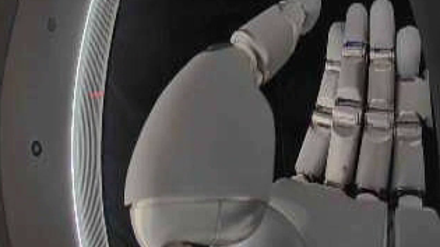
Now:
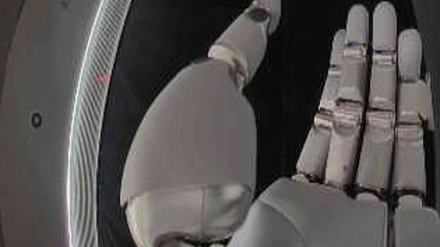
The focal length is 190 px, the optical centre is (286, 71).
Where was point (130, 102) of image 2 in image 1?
[127, 112]
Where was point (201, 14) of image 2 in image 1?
[188, 11]
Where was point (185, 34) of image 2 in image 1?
[173, 34]
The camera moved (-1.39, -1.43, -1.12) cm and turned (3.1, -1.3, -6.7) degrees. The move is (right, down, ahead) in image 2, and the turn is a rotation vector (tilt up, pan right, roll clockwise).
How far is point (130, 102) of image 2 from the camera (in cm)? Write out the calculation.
Same point in image 1: (127, 112)
Lens distortion: too large to triangulate
Depth ≈ 95.9 cm
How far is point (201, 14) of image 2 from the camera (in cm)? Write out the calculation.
Same point in image 1: (188, 11)
Lens distortion: too large to triangulate
Depth ≈ 86.9 cm
